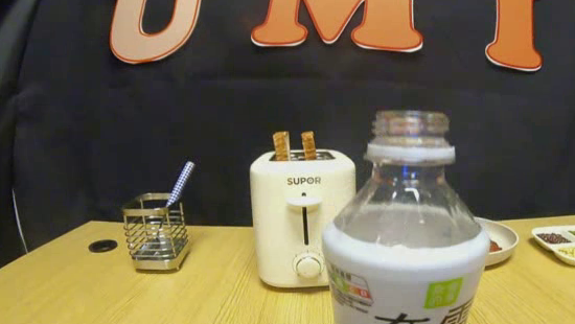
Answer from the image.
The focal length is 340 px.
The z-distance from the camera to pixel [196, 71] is 26.8 inches.
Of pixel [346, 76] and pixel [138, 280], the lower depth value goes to pixel [138, 280].
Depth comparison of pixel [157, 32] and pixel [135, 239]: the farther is pixel [157, 32].
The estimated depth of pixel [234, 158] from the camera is 27.2 inches.
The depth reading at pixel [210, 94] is 26.8 inches.
